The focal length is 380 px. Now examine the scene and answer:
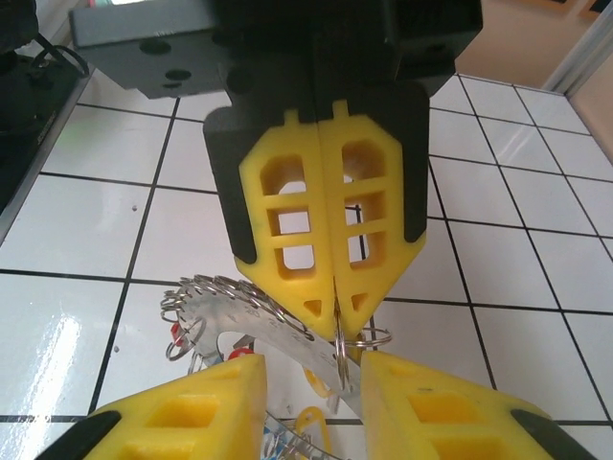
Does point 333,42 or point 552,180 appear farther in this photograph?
point 552,180

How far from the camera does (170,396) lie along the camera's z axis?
0.07m

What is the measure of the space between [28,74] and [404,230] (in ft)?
1.50

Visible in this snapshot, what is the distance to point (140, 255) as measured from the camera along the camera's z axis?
310 mm

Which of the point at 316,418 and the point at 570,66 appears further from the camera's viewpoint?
the point at 570,66

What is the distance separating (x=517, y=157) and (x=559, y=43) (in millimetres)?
286

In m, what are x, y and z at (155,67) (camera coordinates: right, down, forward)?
(-0.037, -0.041, 0.093)

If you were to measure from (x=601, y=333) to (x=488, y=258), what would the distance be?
12.4 cm

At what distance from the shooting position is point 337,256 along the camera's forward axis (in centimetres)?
10.0

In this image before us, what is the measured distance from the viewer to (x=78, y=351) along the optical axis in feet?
0.85

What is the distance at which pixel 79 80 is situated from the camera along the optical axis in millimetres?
413

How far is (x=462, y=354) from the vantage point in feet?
1.05

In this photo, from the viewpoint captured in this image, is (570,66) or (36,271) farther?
(570,66)

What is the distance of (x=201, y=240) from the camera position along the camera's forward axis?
0.33 m

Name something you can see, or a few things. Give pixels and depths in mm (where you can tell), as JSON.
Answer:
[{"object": "red-headed key", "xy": [174, 333]}, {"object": "yellow tag", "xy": [310, 422], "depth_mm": 264}, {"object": "keyring", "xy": [278, 313]}]

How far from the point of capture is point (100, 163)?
14.00 inches

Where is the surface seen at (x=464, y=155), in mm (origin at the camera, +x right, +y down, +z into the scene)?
(201, -100, 480)

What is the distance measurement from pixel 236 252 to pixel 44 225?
28.8cm
